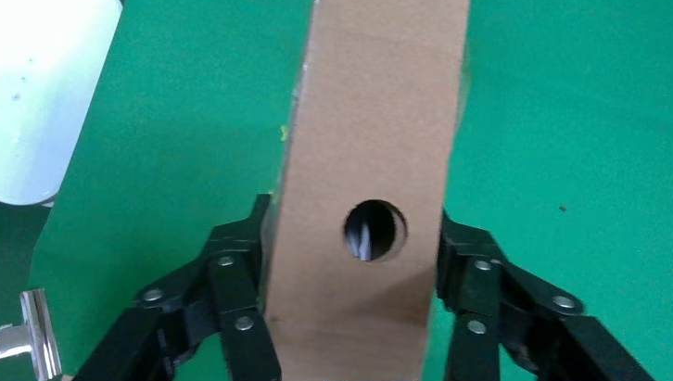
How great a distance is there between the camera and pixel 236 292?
10.1 centimetres

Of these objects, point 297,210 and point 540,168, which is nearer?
point 297,210

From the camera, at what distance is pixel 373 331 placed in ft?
0.396

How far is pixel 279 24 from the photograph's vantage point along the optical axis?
0.372 metres

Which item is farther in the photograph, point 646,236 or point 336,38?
point 646,236

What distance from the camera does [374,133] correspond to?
124 millimetres

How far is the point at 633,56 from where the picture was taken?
0.371m

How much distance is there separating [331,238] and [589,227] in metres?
0.321

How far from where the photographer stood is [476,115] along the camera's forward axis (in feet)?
1.198

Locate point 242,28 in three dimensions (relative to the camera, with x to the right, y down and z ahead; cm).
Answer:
(-8.7, -14.9, 37.2)

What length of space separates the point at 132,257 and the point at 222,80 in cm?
17.8

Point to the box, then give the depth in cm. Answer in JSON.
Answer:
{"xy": [374, 112], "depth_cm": 12.4}

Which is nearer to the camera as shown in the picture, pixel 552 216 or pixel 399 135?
pixel 399 135

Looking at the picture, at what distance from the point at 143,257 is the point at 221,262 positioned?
0.907ft

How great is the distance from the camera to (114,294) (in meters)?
0.346

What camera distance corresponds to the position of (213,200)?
0.356 metres

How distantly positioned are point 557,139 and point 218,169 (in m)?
0.302

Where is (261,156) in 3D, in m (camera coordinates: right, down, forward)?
(-0.067, -0.031, 0.360)
